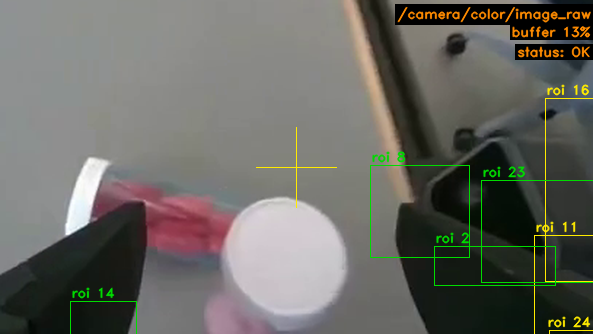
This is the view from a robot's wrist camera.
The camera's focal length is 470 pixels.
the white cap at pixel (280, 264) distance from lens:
10 centimeters
